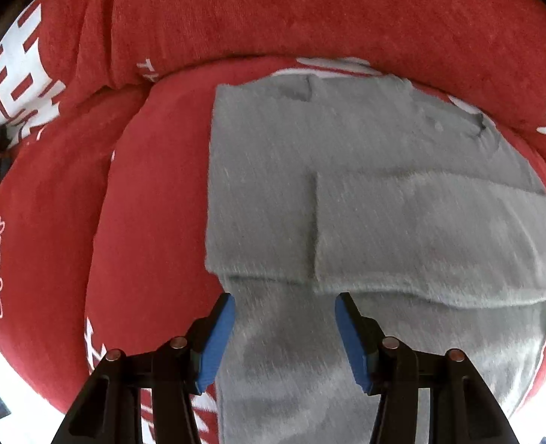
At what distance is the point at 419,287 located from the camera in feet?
0.428

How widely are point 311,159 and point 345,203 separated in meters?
0.041

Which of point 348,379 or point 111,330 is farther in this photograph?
point 111,330

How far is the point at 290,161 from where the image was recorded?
166mm

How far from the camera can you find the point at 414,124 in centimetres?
18.1

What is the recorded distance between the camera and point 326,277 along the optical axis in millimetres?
139

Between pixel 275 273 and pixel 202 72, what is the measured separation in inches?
9.52

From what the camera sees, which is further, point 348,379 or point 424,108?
point 424,108

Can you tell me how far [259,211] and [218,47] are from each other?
19.8 centimetres

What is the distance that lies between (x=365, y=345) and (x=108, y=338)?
22.0cm

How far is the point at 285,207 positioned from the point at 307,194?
0.018 m

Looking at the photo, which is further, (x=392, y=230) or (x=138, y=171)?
(x=138, y=171)

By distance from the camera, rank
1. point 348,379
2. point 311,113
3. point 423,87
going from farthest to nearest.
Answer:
point 423,87 > point 311,113 > point 348,379

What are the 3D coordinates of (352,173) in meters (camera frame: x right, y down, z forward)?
(0.059, -0.037, 0.164)

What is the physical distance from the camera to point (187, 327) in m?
0.153

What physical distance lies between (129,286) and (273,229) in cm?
13.6

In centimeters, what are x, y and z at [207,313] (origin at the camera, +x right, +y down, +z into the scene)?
(-4.8, 6.5, 15.4)

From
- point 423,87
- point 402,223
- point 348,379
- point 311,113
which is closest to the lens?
point 348,379

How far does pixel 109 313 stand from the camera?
0.166 m

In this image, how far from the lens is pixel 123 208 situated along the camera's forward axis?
19.3 centimetres

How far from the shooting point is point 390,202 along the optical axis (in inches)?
6.12

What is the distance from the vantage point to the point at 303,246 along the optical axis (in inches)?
5.78

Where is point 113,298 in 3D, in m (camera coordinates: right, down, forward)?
(-0.148, 0.067, 0.169)
